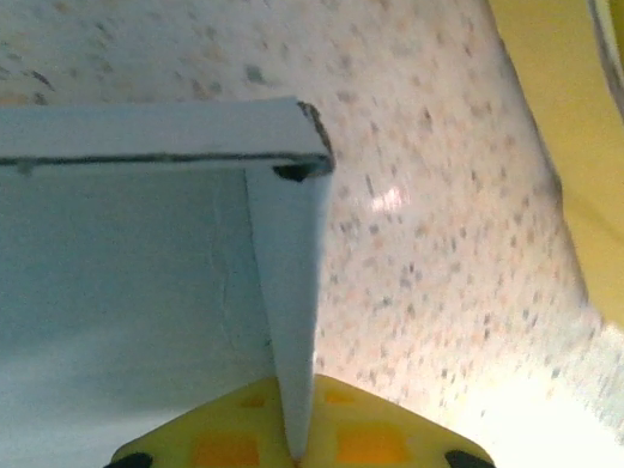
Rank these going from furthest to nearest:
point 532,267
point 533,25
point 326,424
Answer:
point 532,267 → point 533,25 → point 326,424

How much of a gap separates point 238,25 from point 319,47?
17mm

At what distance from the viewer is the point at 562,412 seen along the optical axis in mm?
176

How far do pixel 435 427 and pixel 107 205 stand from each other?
0.069 metres

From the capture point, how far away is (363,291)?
12.4 centimetres

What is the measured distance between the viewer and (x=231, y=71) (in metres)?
0.091

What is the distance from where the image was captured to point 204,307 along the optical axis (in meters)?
0.102

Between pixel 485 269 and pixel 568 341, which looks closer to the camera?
pixel 485 269

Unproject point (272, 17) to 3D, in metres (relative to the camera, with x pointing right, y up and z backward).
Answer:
(-0.008, 0.042, -0.090)

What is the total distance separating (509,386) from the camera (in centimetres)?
16.0

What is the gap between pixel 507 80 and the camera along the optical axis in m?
0.114

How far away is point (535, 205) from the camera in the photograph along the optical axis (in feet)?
0.434

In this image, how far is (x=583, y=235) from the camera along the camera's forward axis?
12.7cm

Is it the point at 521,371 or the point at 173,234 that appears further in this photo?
the point at 521,371

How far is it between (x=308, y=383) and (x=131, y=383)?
0.167 feet

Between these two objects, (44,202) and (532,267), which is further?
(532,267)

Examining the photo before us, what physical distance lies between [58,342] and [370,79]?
87mm

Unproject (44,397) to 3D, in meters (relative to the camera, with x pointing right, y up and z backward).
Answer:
(-0.060, -0.037, -0.101)

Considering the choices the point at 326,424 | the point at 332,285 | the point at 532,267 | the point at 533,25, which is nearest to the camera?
the point at 326,424

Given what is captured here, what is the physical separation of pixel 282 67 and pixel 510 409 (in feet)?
0.459

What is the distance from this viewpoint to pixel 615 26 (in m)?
0.078

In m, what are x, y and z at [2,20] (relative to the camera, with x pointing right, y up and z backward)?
(-0.052, 0.036, -0.076)

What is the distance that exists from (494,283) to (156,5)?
0.113m
